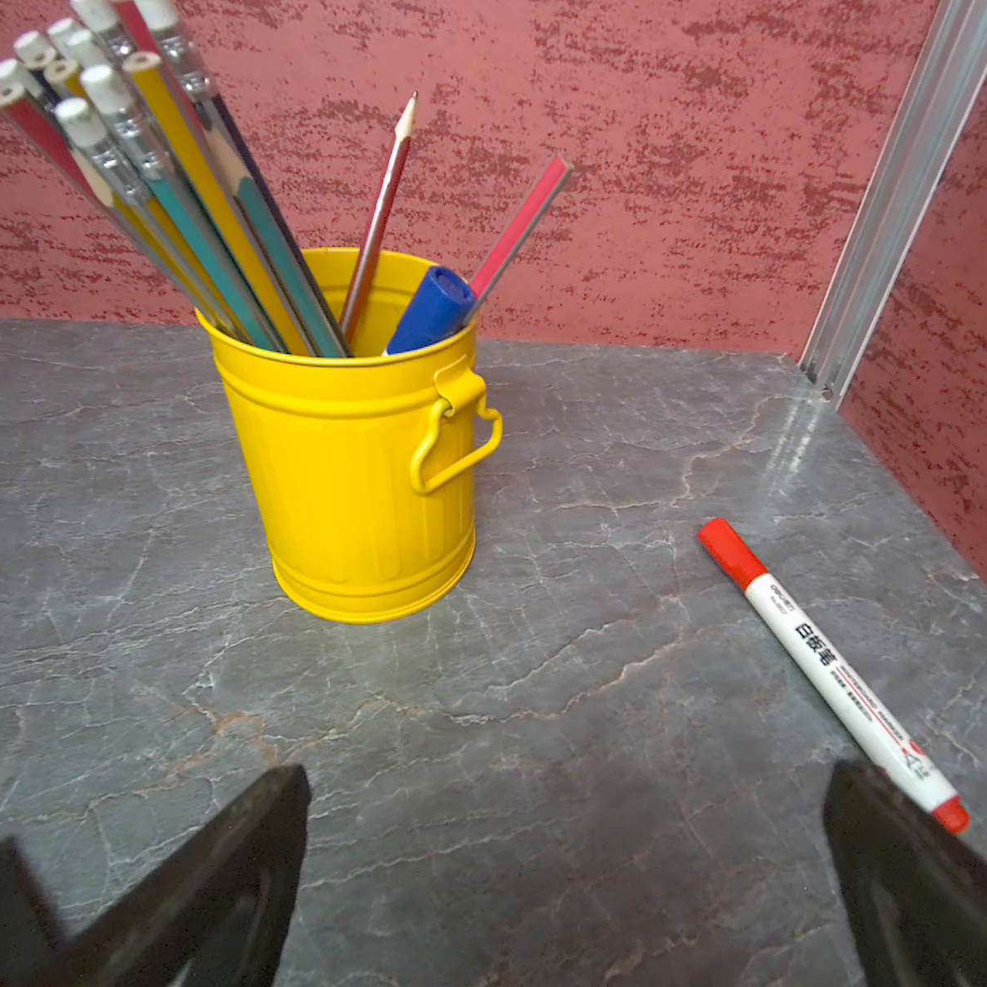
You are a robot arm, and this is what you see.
end effector to the red-capped marker at (827, 668) axial	108mm
hand lateral shift for the red-capped marker at (827, 668)	108mm right
